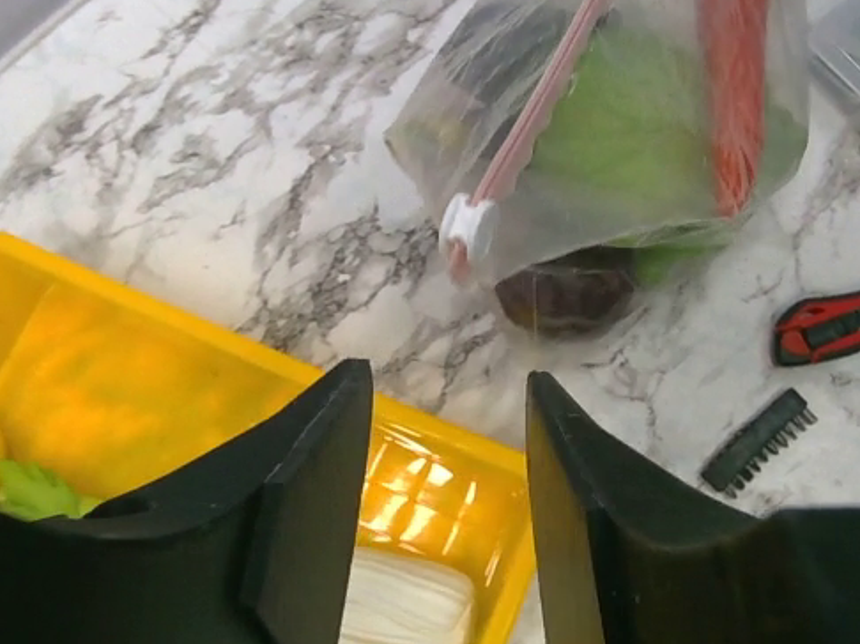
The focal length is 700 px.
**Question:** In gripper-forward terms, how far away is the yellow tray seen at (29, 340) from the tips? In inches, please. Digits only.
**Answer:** 7.3

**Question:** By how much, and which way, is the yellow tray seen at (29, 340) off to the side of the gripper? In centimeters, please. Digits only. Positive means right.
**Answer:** -28.2

